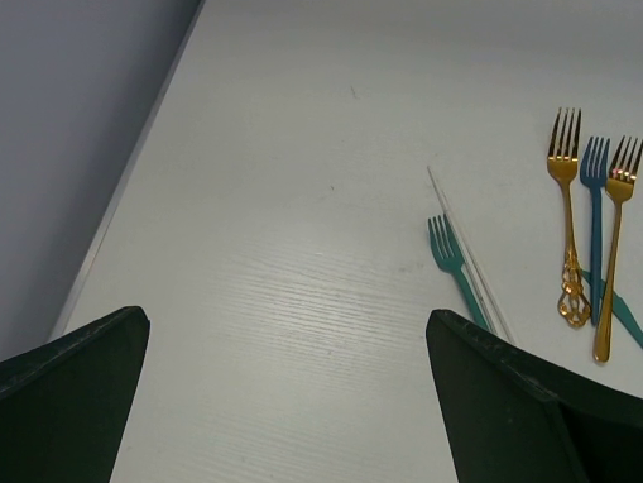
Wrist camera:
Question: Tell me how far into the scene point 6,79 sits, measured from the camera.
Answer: It's 36.1 centimetres away.

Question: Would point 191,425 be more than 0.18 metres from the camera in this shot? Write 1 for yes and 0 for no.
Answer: 1

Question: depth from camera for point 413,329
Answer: 39.9 centimetres from the camera.

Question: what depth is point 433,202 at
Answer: 45.0 centimetres.

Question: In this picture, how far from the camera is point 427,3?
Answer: 56.1 centimetres from the camera.

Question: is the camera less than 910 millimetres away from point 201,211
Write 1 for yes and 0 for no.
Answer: 1

